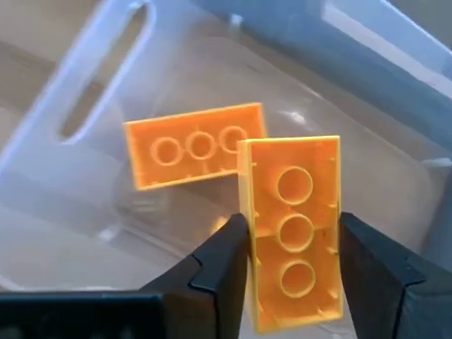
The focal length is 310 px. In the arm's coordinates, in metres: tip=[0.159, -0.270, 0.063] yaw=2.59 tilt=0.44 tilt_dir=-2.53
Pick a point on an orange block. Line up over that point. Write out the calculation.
Orange block: at (182, 144)
Where the gripper would land: (292, 227)
Gap right in the picture ≈ -0.041 m
Gap up in the picture ≈ 0.034 m
Picture right, in the arm's axes = (cos(yaw), sin(yaw)) = (cos(2.59), sin(2.59)) = (-0.852, 0.524)
Picture up, in the arm's axes = (-sin(yaw), cos(yaw)) = (-0.524, -0.852)
Move = gap right * picture right + gap up * picture up = -0.041 * (-0.852, 0.524) + 0.034 * (-0.524, -0.852) = (0.017, -0.050) m
New position = tip + move = (0.159, -0.270) + (0.017, -0.050) = (0.176, -0.320) m
Distance to move = sqrt(0.017^2 + (-0.050)^2) = 0.053 m
Already lined up (within 0.02 m)? 0.053 >= 0.02, so no
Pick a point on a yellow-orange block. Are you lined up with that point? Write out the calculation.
Yellow-orange block: at (287, 167)
Where the gripper would land: (292, 227)
Gap right in the picture ≈ -0.005 m
Gap up in the picture ≈ 0.021 m
Picture right, in the arm's axes = (cos(yaw), sin(yaw)) = (cos(2.59), sin(2.59)) = (-0.852, 0.524)
Picture up, in the arm's axes = (-sin(yaw), cos(yaw)) = (-0.524, -0.852)
Move = gap right * picture right + gap up * picture up = -0.005 * (-0.852, 0.524) + 0.021 * (-0.524, -0.852) = (-0.007, -0.021) m
New position = tip + move = (0.159, -0.270) + (-0.007, -0.021) = (0.152, -0.291) m
Distance to move = sqrt((-0.007)^2 + (-0.021)^2) = 0.022 m
Lined up (within 0.02 m)? 0.022 >= 0.02, so no
